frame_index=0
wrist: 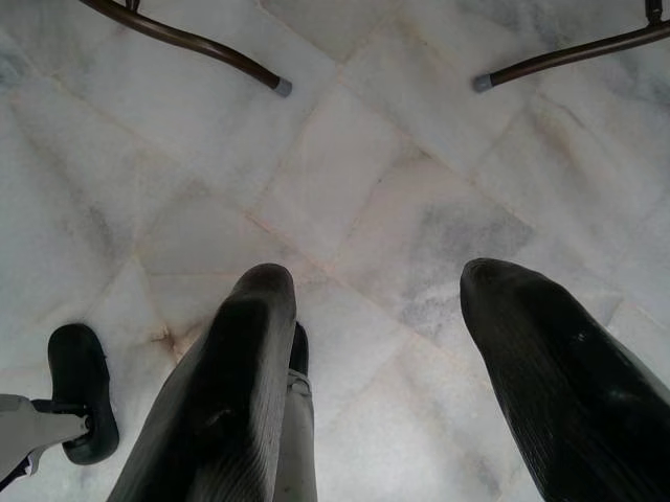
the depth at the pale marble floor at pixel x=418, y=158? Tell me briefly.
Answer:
I'd estimate 68.3 cm.
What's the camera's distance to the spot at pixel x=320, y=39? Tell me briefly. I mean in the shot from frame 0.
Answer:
Approximately 69.2 cm.
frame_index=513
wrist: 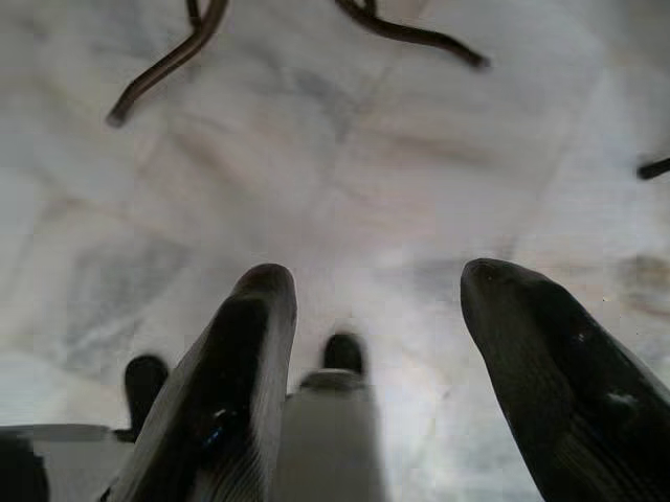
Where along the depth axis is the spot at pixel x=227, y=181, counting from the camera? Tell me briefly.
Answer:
68.9 cm, roughly.
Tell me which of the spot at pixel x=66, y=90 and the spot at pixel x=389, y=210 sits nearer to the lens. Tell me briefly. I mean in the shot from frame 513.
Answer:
It's the spot at pixel x=389, y=210.
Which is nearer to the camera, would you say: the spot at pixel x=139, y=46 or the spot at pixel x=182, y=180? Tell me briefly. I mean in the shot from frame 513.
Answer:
The closer one is the spot at pixel x=182, y=180.
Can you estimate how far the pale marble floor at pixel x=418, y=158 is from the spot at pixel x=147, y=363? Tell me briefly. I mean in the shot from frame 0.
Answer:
Best guess: 52.8 cm.
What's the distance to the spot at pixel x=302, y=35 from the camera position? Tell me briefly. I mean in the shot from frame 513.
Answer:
Looks like 74.3 cm.
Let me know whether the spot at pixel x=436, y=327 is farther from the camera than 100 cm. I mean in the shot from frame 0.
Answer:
no
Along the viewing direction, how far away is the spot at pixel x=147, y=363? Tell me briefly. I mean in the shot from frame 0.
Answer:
Looks like 62.6 cm.
